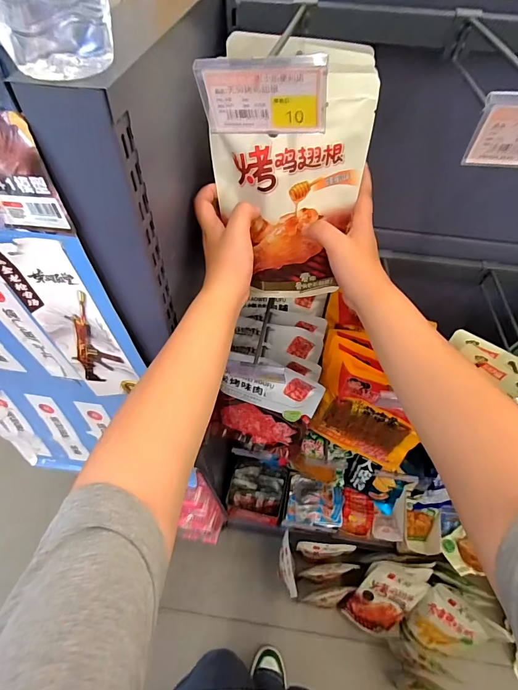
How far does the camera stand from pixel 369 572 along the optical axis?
1.05 metres

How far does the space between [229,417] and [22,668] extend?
1.700 feet

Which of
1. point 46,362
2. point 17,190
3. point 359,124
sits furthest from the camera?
point 46,362

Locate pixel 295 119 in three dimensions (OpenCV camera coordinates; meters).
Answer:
(0.024, -0.148, 0.241)

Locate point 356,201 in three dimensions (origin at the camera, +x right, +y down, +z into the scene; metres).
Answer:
(0.109, -0.161, 0.411)

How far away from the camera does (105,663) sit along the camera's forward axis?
17.5 cm

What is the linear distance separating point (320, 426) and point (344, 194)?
17.39 inches

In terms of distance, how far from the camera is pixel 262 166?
0.39 meters

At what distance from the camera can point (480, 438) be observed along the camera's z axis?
0.918 feet

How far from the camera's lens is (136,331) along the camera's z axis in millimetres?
384

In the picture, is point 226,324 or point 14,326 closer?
point 226,324

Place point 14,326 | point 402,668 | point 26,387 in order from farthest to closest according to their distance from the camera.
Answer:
point 402,668, point 26,387, point 14,326

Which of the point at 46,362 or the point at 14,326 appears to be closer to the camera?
the point at 14,326

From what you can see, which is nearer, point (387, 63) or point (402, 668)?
point (387, 63)

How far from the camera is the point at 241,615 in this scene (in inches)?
43.53

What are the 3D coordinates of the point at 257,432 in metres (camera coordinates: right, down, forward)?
(-0.003, 0.164, 0.686)

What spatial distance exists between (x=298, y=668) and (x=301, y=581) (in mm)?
228

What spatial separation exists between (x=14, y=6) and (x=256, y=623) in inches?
53.88

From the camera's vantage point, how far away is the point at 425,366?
0.32 m

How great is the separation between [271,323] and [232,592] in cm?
96.7

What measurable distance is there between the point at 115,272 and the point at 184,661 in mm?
1157

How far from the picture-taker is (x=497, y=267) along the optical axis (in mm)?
626

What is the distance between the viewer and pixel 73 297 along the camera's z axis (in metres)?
0.36
